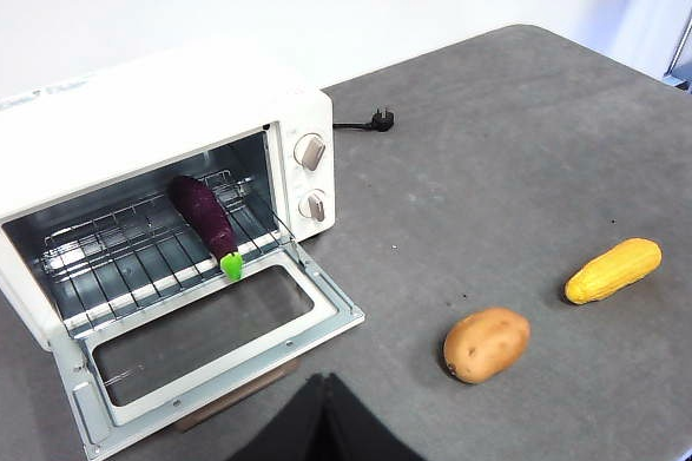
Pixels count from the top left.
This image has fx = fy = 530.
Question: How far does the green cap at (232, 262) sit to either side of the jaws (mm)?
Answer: left 94

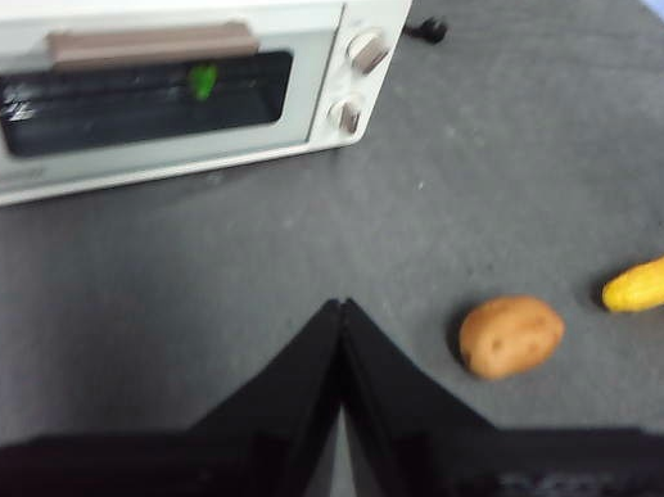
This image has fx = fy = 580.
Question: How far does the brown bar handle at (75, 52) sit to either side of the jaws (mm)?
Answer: left 165

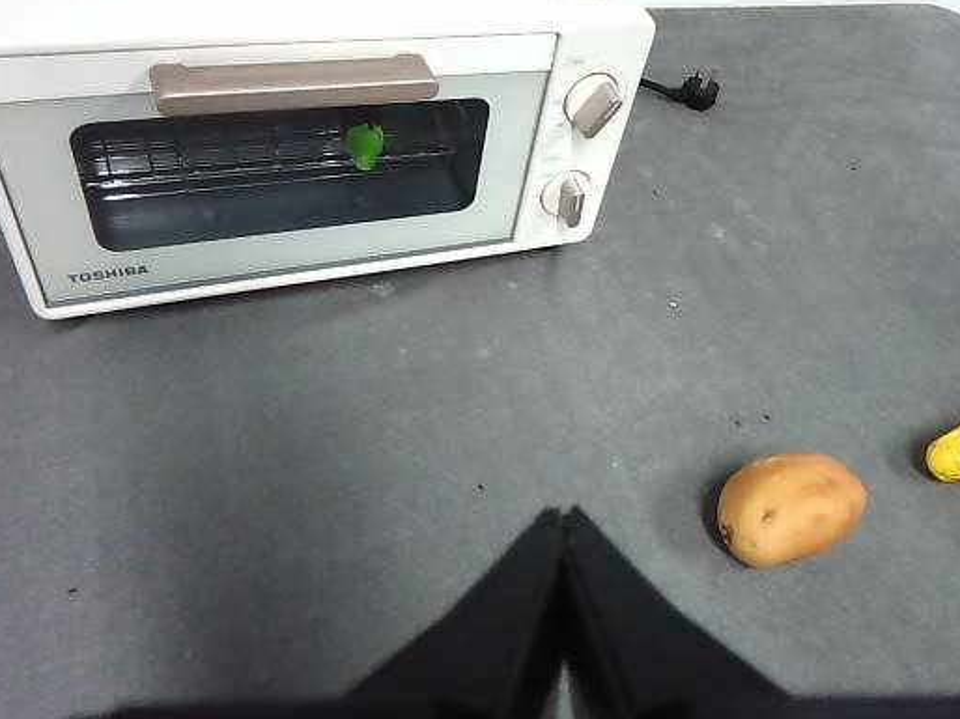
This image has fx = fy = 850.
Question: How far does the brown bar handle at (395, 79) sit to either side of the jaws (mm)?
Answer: left 84

